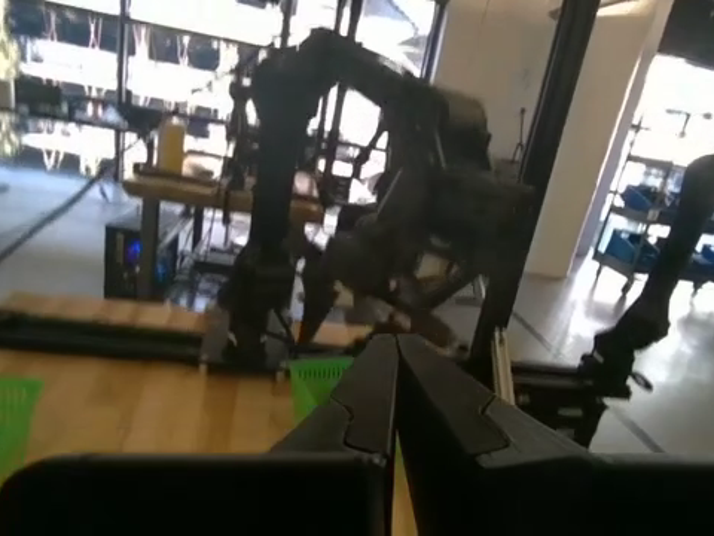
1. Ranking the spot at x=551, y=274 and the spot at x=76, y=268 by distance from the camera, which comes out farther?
The spot at x=551, y=274 is the more distant one.
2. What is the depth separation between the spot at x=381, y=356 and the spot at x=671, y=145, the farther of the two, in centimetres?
By about 425 cm.
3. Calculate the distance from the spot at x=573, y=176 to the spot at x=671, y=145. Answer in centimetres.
110 cm or so.
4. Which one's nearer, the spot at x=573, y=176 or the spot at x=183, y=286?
The spot at x=183, y=286, it seems.
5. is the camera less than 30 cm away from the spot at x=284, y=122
No.
